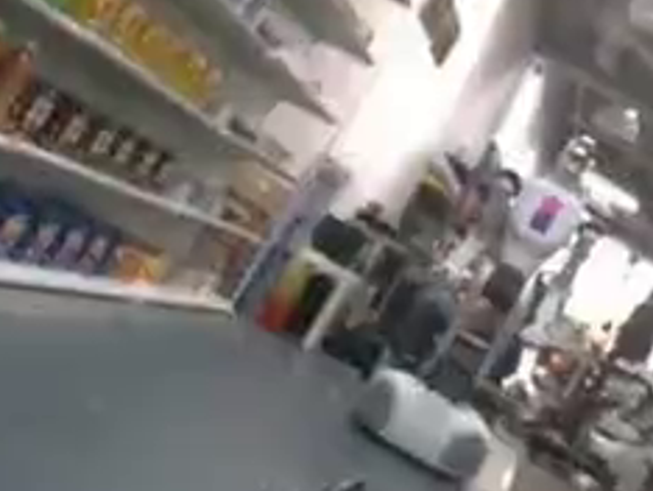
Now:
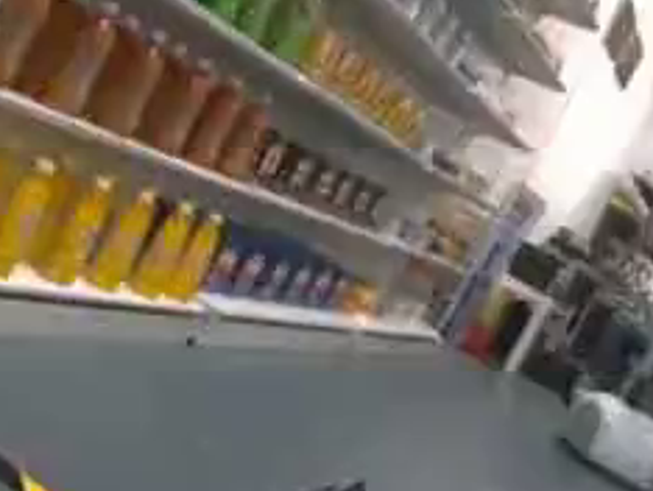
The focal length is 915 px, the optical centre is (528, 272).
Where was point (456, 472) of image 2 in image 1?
[233, 451]
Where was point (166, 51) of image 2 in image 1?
out of view
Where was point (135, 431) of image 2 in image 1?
out of view
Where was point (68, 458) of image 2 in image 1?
out of view
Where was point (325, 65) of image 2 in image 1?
[103, 14]
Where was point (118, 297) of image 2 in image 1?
out of view
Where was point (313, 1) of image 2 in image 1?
out of view
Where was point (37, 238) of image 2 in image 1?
out of view
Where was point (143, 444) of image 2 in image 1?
out of view
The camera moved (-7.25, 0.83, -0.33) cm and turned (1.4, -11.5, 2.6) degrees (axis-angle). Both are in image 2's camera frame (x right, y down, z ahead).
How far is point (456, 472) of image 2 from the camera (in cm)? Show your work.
Same point in image 1: (233, 451)
Lens distortion: small
Without the rotation = (233, 451) rotated by (-1.4, 11.5, -2.6) degrees = (433, 475)
Disparity in x = 433 - 456 = -23 px
Pixels from centre = 433 - 528 = -95 px
Depth = (focal length * move right - pixels from centre * move ahead) / disparity = (915 * (-7.25) - (-95) * (-0.33)) / (-23) = (-6633.75 - 31.35) / (-23) = -6665.1 / (-23) = 289.8 cm
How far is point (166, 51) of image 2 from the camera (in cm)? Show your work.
Same point in image 1: out of view, so can't triangulate
Depth by eye ≈ 205.0 cm
